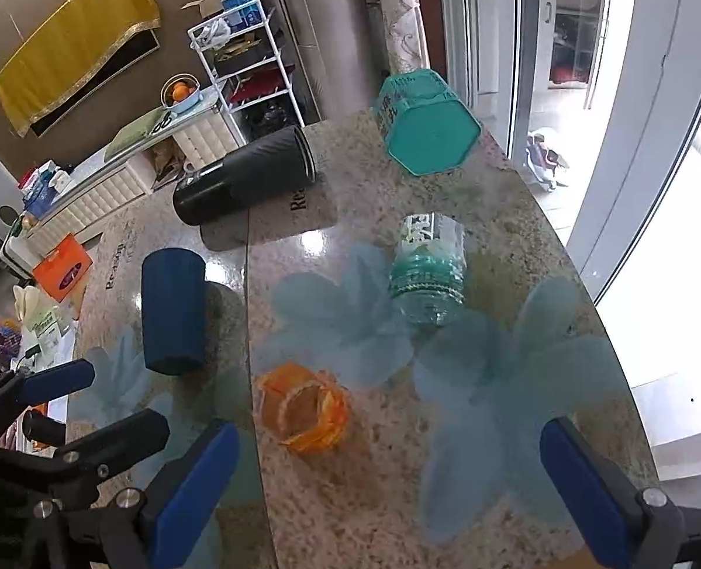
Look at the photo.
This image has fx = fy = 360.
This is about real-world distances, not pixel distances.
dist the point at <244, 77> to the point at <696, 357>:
219cm
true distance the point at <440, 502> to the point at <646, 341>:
84cm
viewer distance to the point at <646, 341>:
69cm
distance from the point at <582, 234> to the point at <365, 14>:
130cm
